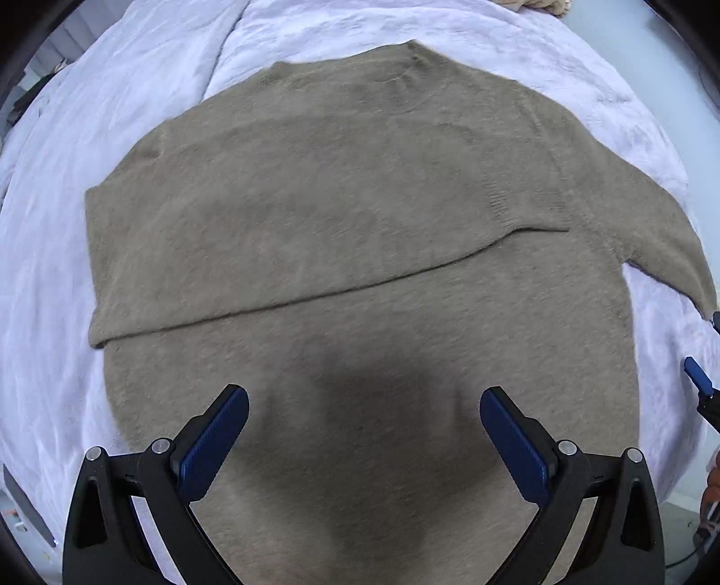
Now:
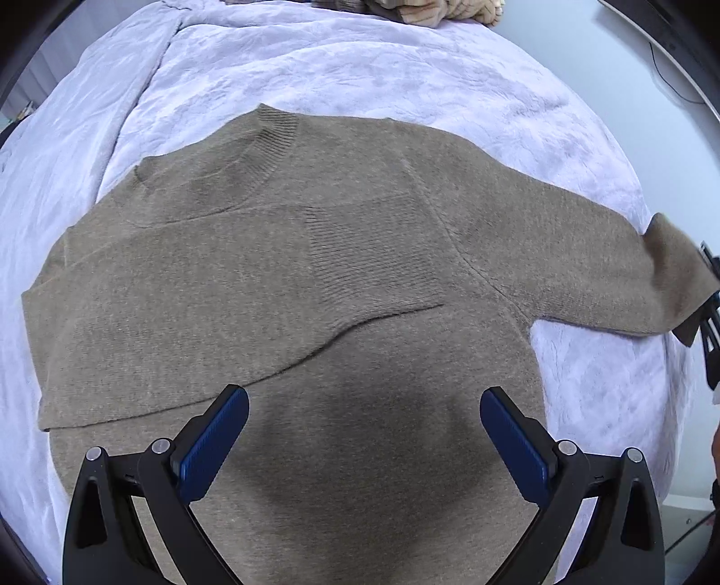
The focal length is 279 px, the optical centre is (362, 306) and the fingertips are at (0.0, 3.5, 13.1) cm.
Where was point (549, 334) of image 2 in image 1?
[632, 275]
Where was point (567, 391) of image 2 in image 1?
[645, 326]
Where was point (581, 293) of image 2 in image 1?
[654, 247]
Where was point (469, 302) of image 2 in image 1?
[585, 233]
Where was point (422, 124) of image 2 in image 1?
[538, 92]
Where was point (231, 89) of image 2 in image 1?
[366, 23]
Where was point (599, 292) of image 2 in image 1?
[664, 251]
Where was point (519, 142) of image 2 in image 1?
[602, 124]
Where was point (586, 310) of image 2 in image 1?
[656, 261]
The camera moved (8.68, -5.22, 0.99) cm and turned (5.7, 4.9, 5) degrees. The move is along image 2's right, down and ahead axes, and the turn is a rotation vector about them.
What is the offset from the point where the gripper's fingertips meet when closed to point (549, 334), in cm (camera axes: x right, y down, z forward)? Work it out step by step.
Same point in image 1: (632, 275)
Lens distortion: too large to triangulate
Estimated depth ≈ 17.3 cm
Right of the camera ≈ 13.9 cm
Down from the camera ≈ 2.1 cm
From the fingertips = (right, down, depth) - fingertips = (13.9, 2.1, 17.3) - (0.0, 3.5, 13.1) = (13.9, -1.4, 4.2) cm
If I closed now, would that point be between the fingertips? no
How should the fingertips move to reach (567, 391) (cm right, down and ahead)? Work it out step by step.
Same point in image 1: (645, 326)
Lens distortion: too large to triangulate
Estimated depth ≈ 16.6 cm
Right of the camera ≈ 16.0 cm
Down from the camera ≈ 6.6 cm
From the fingertips = (right, down, depth) - fingertips = (16.0, 6.6, 16.6) - (0.0, 3.5, 13.1) = (16.0, 3.1, 3.5) cm
If I closed now, would that point be between the fingertips? no
